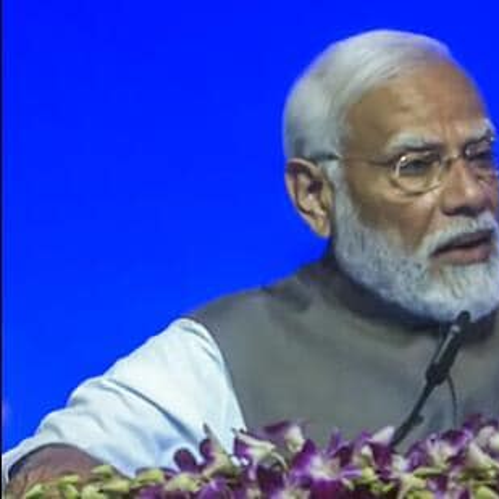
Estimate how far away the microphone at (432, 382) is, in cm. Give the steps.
Edges: (465, 311), (395, 447)
True size across the view ≈ 11.3 cm
Size in pixels = √((465 - 395)² + (447 - 311)²) = 153 px
Focal length ≈ 5970 px
Depth = focal length × true size / size in pixels = 5970 × 11.3 / 153 = 440.9 cm
